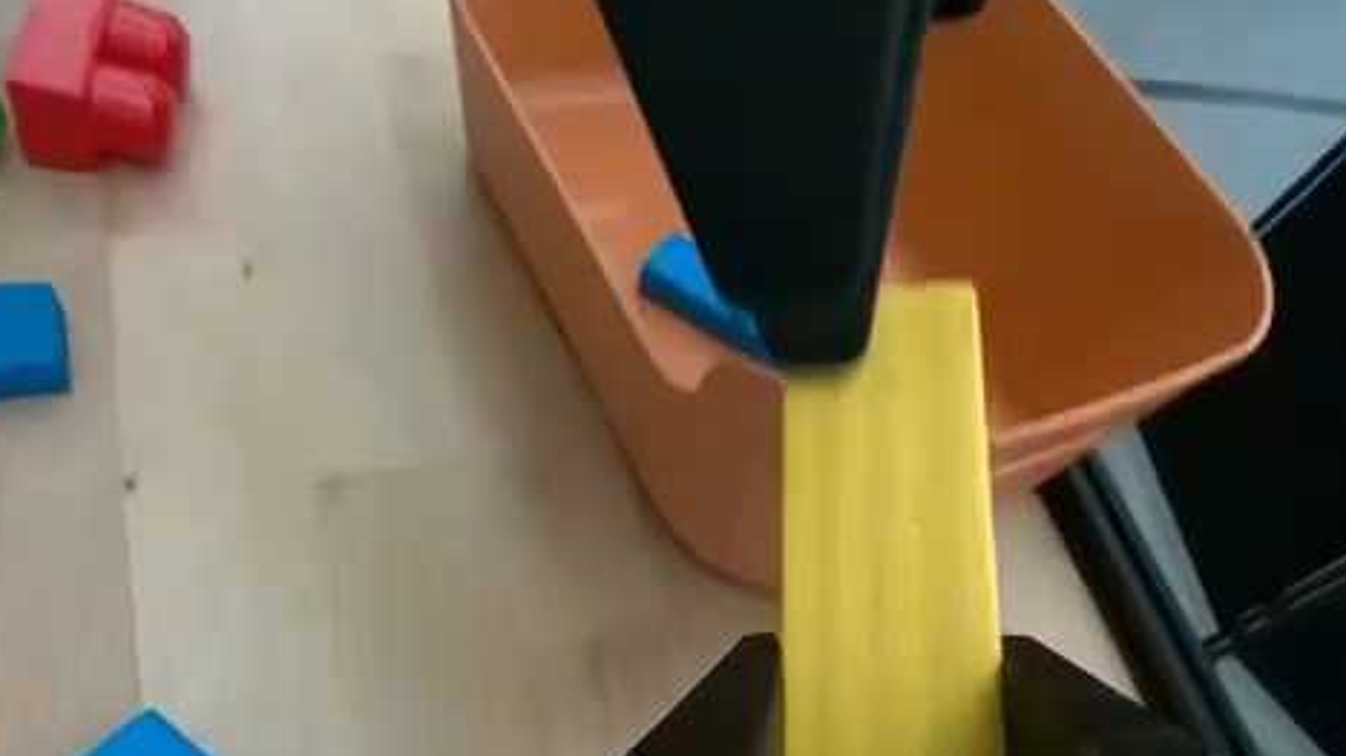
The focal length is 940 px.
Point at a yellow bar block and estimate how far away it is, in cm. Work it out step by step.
Location: (881, 596)
Opposite edges: (780, 601), (998, 598)
Apparent size = √((998 - 780)² + (601 - 598)²) = 218 px
Real size ≈ 2.4 cm
Distance from the camera = focal length · real size / apparent size = 940 · 2.4 / 218 = 10.3 cm
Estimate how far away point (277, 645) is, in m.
0.249
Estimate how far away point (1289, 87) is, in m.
2.460
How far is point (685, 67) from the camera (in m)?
0.070
